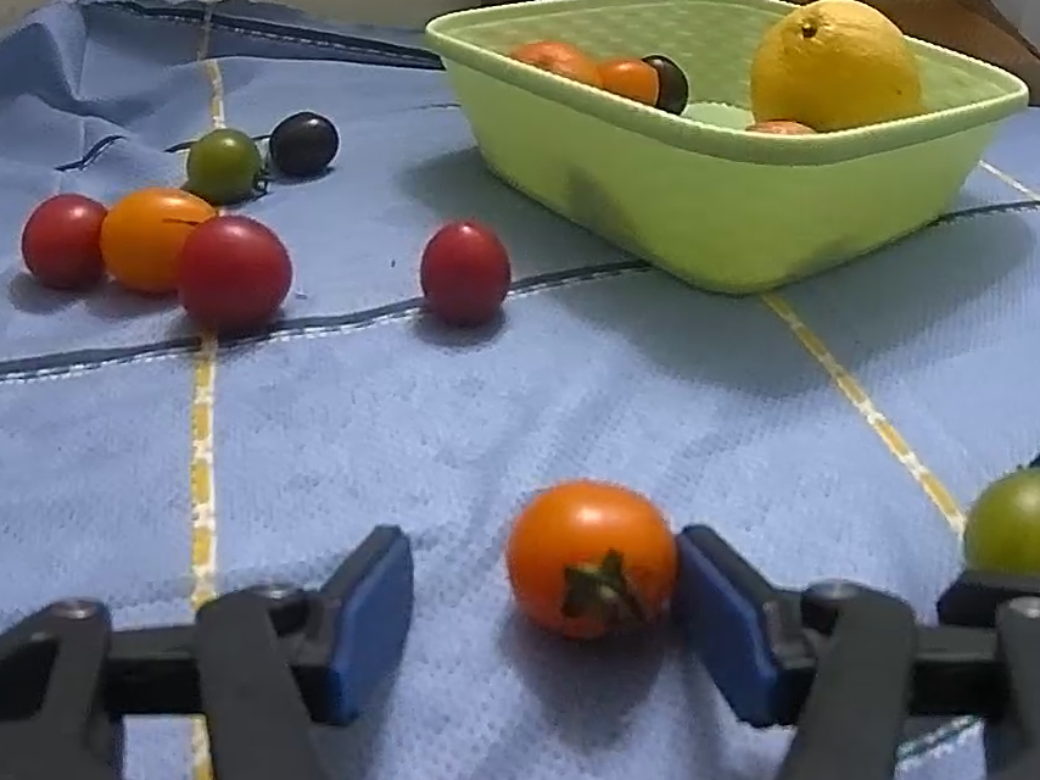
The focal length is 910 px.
Q: From the camera's view, which of the two is not the rightmost: the orange tomato seen at (588, 558) or the lemon seen at (832, 70)?
A: The orange tomato.
Q: If the lemon seen at (832, 70) and the orange tomato seen at (588, 558) swapped places, which way would the orange tomato seen at (588, 558) have to move across the image, left or right?
A: Right.
Q: Suppose you list the objects from nearest to farthest relative to the camera. Is the lemon seen at (832, 70) listed later than the orange tomato seen at (588, 558)?
A: Yes.
Q: Pushed sideways the short way to the frame's border, which border does the green basket seen at (723, 207) hit, right or left?
A: Right.
